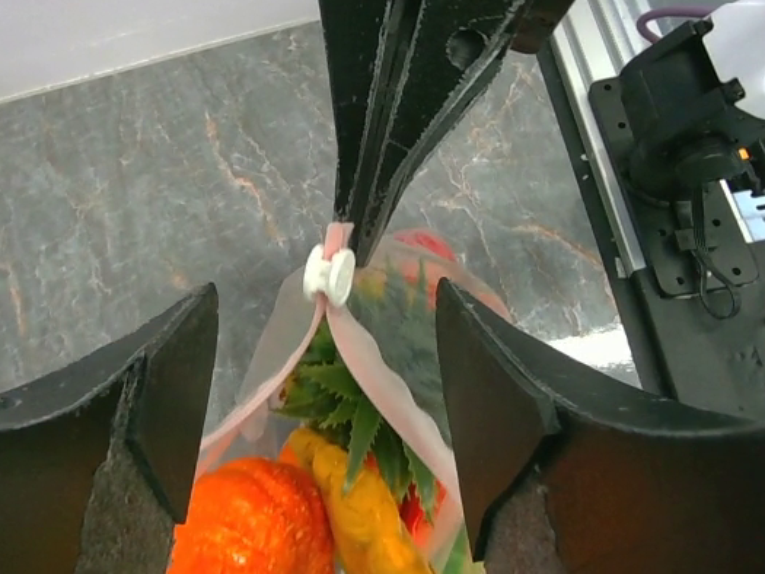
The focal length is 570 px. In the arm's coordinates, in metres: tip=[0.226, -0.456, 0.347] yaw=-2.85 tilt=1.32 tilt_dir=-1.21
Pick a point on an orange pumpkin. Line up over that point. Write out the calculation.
Orange pumpkin: at (257, 514)
Spot straight below the gripper: (325, 297)
Error right in the image ≈ -0.054 m
Error up in the image ≈ -0.055 m
Image right, in the arm's axes = (cos(yaw), sin(yaw)) = (cos(-2.85), sin(-2.85)) = (-0.958, -0.287)
Image up, in the arm's axes = (-sin(yaw), cos(yaw)) = (0.287, -0.958)
Move = error right · image right + error up · image up = -0.054 · (-0.958, -0.287) + (-0.055) · (0.287, -0.958) = (0.036, 0.068) m
Target = tip + move = (0.226, -0.456) + (0.036, 0.068) = (0.262, -0.388) m
Length of the move = √(0.036² + 0.068²) = 0.077 m
Lined up before the move (within 0.02 m)? 0.077 ≥ 0.02, so no
